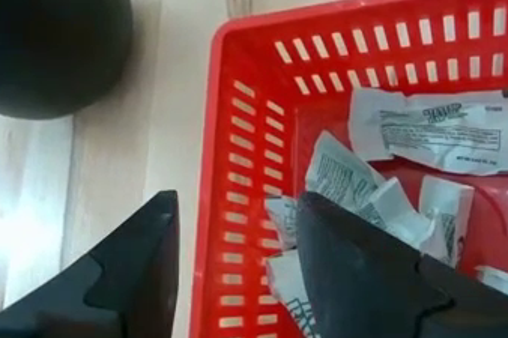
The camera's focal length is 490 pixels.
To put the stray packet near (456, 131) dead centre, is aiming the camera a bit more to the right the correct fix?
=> yes
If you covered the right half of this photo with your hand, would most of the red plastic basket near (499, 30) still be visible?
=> no
